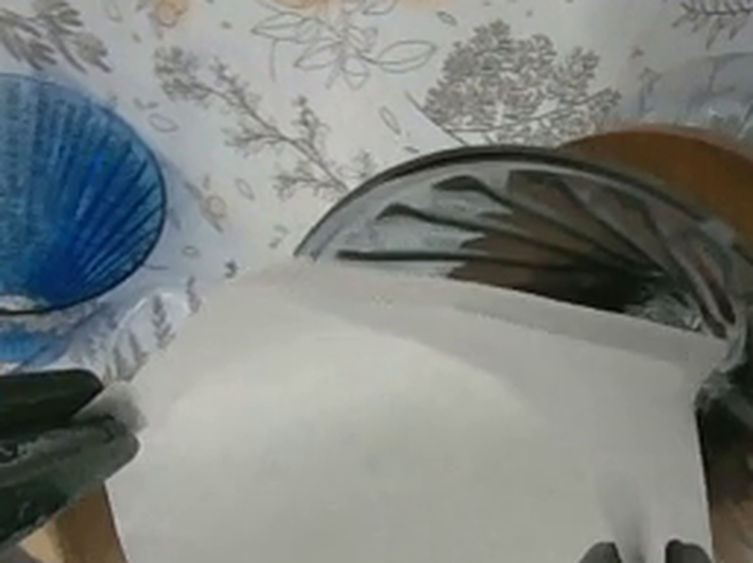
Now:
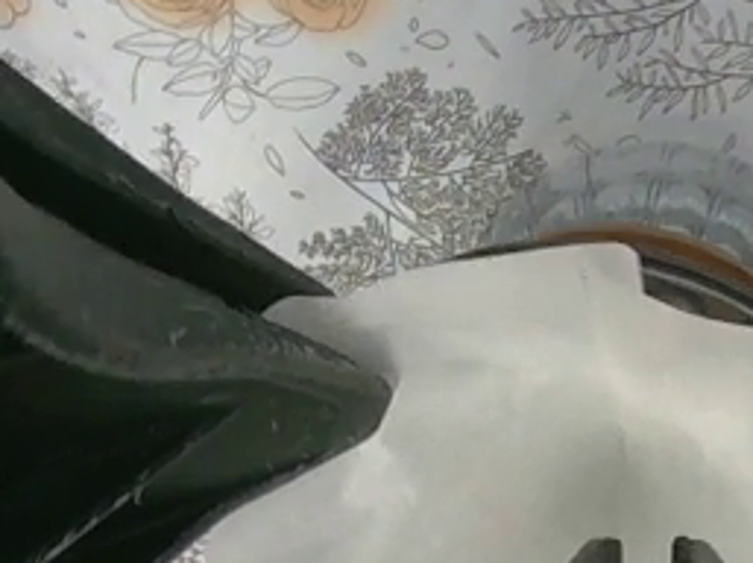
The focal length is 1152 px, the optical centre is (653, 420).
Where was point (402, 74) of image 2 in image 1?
[488, 28]
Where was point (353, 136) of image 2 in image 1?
[452, 91]
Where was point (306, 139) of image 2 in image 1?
[413, 98]
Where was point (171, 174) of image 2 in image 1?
[309, 141]
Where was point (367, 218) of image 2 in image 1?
hidden
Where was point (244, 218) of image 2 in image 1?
[370, 175]
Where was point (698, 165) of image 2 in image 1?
out of view
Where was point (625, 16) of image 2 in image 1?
out of view
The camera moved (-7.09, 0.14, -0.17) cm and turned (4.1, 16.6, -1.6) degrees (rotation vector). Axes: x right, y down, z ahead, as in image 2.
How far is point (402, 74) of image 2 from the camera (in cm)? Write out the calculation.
Same point in image 1: (488, 28)
Lens distortion: small
Without the rotation = (488, 28) rotated by (-4.1, -16.6, 1.6) degrees = (141, 79)
Shift in x = 141 − 402 = -261 px
Pixels from centre = 141 − 653 = -512 px
Depth = (focal length × move right − pixels from centre × move ahead) ÷ shift = (1152 × (-7.09) − (-512) × (-0.17)) ÷ (-261) = (-8167.68 − 87.04) ÷ (-261) = -8254.72 ÷ (-261) = 31.6 cm
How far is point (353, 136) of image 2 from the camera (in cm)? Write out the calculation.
Same point in image 1: (452, 91)
Lens distortion: small
Without the rotation = (452, 91) rotated by (-4.1, -16.6, 1.6) degrees = (96, 141)
Shift in x = 96 − 353 = -257 px
Pixels from centre = 96 − 653 = -557 px
Depth = (focal length × move right − pixels from centre × move ahead) ÷ shift = (1152 × (-7.09) − (-557) × (-0.17)) ÷ (-257) = (-8167.68 − 94.69) ÷ (-257) = -8262.37 ÷ (-257) = 32.1 cm
